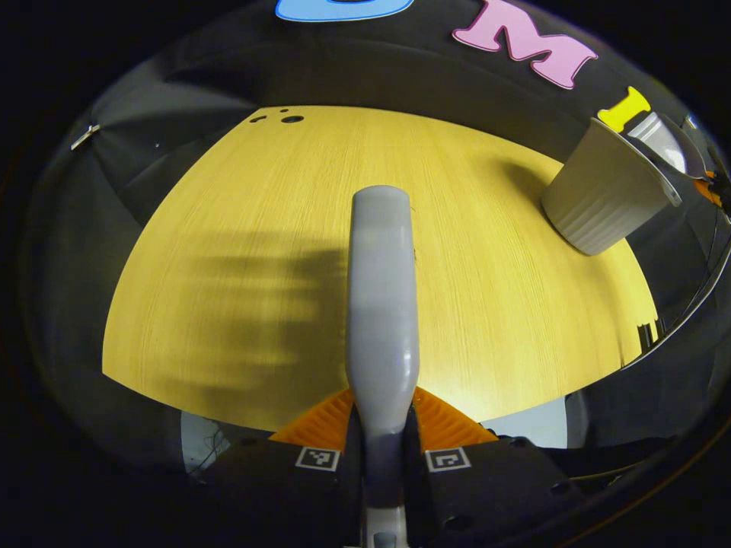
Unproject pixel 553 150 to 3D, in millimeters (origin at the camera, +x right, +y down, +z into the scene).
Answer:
(591, -462, 509)

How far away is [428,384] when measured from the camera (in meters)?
0.201

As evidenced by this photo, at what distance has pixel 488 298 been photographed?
0.254 meters

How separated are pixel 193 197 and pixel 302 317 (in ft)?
0.960

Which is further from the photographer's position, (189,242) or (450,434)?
(189,242)

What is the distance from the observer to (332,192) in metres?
0.318

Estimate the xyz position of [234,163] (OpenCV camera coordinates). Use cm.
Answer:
(-23.7, -22.2, 34.5)

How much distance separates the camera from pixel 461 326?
0.234 metres

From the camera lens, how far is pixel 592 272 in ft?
0.979

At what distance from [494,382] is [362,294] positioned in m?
0.197

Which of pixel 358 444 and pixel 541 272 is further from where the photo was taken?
pixel 541 272

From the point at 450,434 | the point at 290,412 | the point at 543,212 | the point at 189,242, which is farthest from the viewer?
the point at 543,212

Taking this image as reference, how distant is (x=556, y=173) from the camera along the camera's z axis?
481mm

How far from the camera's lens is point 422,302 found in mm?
245

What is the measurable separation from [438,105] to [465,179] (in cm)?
33.9

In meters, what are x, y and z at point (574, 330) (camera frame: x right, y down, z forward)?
(0.288, 0.089, 0.237)

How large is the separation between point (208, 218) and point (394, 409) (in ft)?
1.086

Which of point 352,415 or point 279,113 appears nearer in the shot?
point 352,415

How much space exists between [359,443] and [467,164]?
50.5cm

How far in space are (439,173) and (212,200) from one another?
0.369 metres

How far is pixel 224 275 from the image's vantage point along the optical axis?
0.237m

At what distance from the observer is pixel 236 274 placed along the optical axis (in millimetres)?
239

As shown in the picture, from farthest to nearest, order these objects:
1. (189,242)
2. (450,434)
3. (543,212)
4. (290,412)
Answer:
(543,212) → (189,242) → (290,412) → (450,434)
